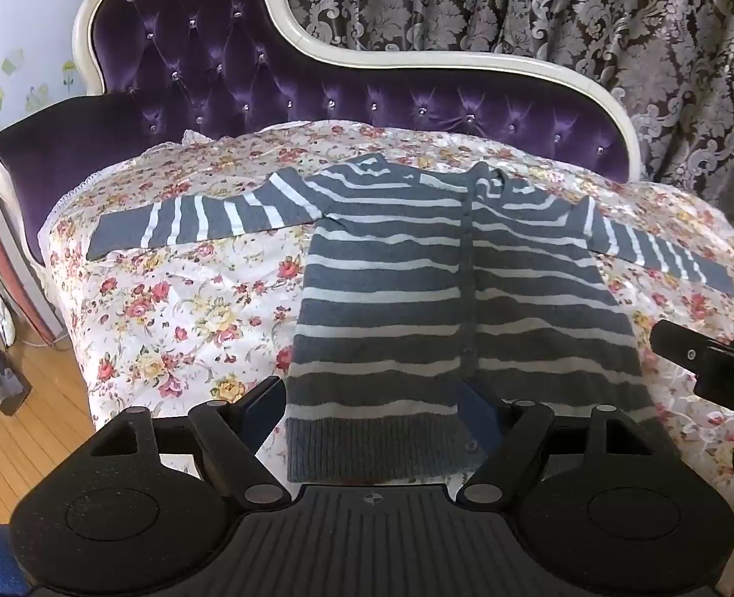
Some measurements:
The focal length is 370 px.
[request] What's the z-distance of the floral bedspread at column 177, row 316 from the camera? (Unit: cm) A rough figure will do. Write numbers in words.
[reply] thirty-two centimetres
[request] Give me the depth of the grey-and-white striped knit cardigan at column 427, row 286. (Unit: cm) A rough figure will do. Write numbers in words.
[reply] thirty-three centimetres
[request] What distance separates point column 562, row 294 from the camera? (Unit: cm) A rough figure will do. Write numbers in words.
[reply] thirty-one centimetres
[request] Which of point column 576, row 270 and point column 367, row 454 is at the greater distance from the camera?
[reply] point column 576, row 270
